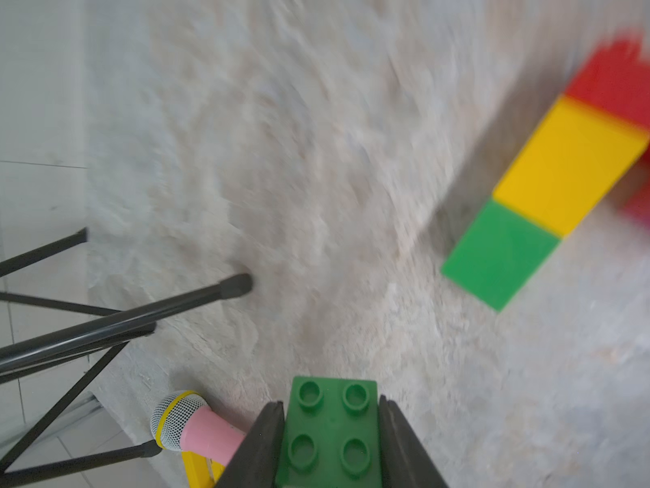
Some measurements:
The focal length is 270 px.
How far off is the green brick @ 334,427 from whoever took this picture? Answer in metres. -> 0.075 m
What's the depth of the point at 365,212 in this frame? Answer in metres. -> 0.176 m
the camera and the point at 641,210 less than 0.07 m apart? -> nope
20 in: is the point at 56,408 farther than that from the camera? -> nope
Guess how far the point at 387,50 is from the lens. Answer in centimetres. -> 15.6 cm
